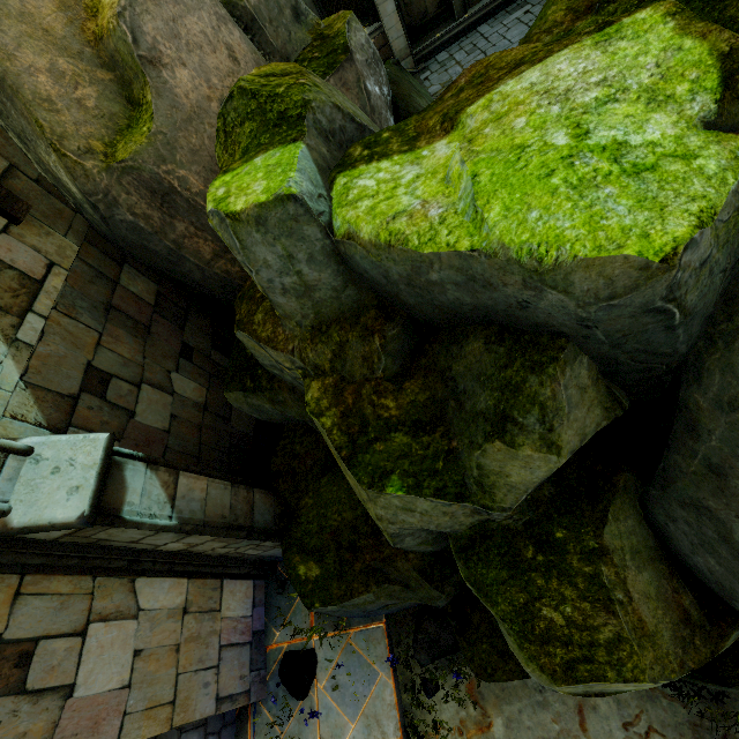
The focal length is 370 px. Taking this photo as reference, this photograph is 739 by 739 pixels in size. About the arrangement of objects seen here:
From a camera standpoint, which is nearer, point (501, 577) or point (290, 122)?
point (501, 577)

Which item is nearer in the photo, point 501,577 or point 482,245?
point 482,245

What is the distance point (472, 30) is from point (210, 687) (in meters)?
25.0

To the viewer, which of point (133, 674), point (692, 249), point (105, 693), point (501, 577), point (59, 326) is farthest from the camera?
point (59, 326)

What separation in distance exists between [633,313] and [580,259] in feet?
1.41

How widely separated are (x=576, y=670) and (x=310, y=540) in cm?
294

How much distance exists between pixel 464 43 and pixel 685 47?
20.8 metres

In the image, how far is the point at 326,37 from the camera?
538cm

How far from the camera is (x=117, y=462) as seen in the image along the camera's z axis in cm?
361

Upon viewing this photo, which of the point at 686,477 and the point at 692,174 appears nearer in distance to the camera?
the point at 692,174

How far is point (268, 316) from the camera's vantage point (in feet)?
12.8

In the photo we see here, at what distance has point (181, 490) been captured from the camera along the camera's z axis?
4.04 meters

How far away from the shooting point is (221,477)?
4.50m

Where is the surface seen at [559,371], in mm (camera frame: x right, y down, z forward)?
(1145, 10, 2227)

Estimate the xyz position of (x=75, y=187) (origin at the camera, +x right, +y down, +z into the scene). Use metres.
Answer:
(-3.20, -1.98, 4.03)

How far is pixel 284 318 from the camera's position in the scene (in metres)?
3.53

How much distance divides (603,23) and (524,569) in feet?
12.6

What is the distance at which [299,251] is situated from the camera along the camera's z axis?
2.93m

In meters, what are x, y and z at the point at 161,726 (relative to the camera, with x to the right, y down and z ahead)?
(-2.25, 3.86, 3.99)

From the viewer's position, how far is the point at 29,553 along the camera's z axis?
3.38 metres

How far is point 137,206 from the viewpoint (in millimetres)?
4090

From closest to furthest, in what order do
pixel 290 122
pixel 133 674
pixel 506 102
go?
pixel 506 102
pixel 290 122
pixel 133 674

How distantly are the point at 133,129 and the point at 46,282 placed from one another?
2.34 metres
